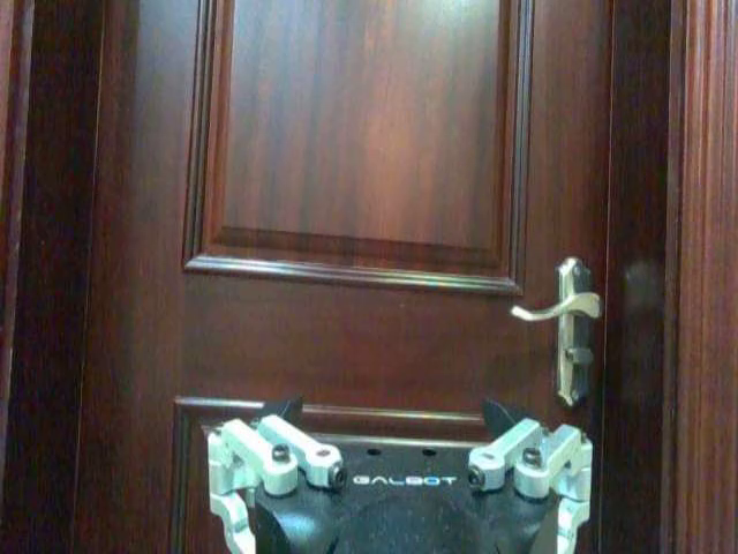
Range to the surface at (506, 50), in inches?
Roughly 20.0 inches from the viewpoint.
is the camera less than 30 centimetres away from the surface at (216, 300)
No.
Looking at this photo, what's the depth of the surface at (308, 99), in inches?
19.3 inches, roughly.
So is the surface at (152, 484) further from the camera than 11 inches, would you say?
Yes.
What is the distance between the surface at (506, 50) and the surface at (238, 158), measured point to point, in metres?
About 0.376 metres apart.
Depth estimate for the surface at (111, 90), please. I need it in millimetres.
It's 473 millimetres away.
